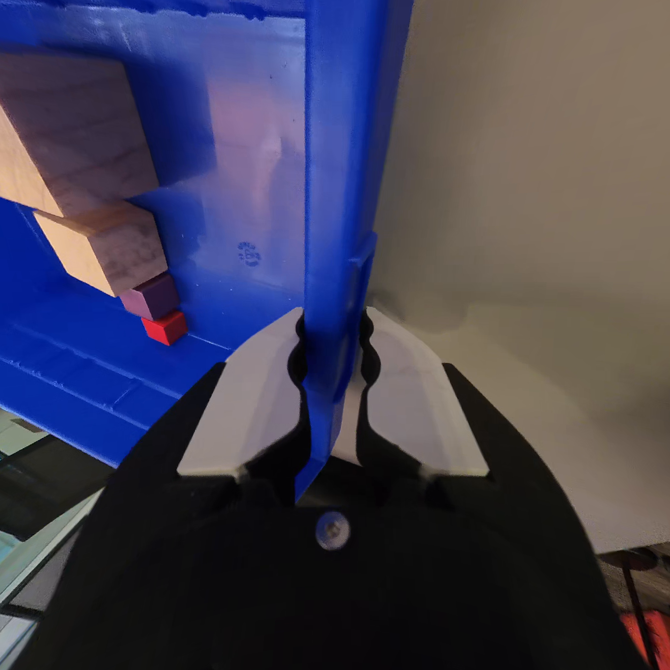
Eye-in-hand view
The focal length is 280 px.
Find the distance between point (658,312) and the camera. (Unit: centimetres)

10.7 cm.

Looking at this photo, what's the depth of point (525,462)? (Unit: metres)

0.064 m.

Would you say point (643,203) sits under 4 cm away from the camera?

No.

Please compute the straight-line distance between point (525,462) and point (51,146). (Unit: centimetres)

18.5 cm.

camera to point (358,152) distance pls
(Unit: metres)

0.069 m.

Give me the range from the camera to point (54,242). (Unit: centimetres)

14.6 cm.

